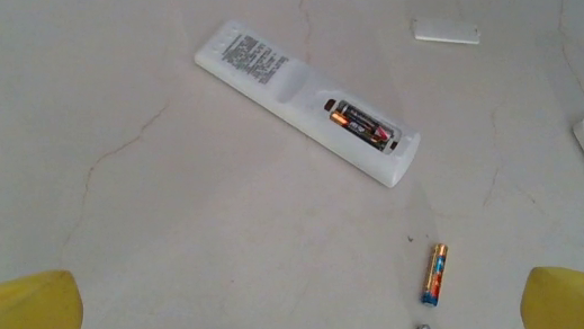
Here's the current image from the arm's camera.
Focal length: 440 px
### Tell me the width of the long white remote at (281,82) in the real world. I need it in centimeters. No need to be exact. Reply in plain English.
Width-wise, the long white remote at (281,82) comes in at 5 centimeters.

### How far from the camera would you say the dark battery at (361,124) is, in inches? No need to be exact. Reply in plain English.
From where the picture was taken, the dark battery at (361,124) is about 13 inches away.

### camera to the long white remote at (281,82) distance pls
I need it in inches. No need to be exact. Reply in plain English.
Seen from the camera, the long white remote at (281,82) lies at a depth of 13 inches.

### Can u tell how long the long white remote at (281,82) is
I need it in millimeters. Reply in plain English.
The maximum extent of the long white remote at (281,82) is roughly 180 millimeters.

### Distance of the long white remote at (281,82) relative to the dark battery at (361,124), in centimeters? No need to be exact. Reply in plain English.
The real-world distance between the dark battery at (361,124) and the long white remote at (281,82) is approximately 7 centimeters.

